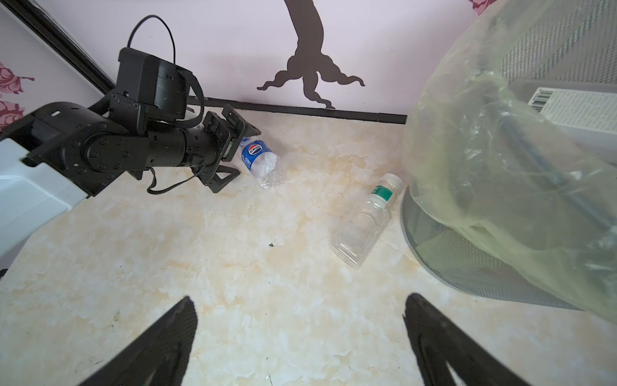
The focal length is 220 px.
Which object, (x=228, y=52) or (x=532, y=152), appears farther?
(x=228, y=52)

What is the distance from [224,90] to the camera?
57.2cm

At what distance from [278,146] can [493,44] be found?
1.259 feet

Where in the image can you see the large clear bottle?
[364,228]

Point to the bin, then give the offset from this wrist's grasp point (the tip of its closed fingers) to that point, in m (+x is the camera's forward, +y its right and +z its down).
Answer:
(468,173), offset (0.049, 0.113, -0.056)

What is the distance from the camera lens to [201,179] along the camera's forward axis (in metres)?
0.37

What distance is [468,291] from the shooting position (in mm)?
320

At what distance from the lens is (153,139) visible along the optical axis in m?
0.26

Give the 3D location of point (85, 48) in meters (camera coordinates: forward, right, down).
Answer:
(0.540, -0.536, -0.316)

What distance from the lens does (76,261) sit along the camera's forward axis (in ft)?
1.42

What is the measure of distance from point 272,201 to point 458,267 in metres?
0.31

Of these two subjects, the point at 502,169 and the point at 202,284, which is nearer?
the point at 502,169

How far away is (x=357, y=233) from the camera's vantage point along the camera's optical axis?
1.253 ft

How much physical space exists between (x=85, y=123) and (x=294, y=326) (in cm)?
35.6

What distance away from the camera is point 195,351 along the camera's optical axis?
347 mm

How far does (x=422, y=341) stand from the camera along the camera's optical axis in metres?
0.08

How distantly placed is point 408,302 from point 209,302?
0.37 metres

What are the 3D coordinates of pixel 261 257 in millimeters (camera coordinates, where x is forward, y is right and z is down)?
(394, -70, 126)

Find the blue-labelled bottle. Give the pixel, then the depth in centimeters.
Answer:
(259, 158), 40.8 centimeters

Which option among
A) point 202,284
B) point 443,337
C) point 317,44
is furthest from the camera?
point 317,44
